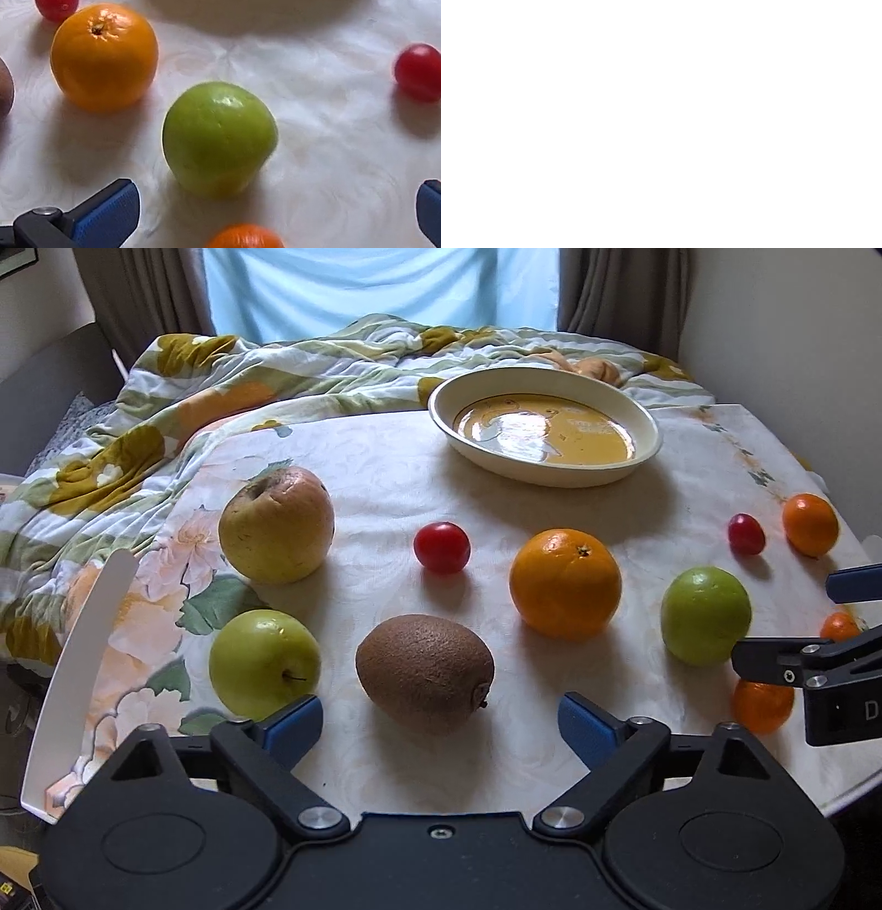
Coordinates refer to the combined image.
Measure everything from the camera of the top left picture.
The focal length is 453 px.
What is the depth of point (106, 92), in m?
0.21
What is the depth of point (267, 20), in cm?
27.1
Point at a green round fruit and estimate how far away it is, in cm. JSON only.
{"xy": [218, 138], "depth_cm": 17.8}
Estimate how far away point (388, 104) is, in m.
0.24
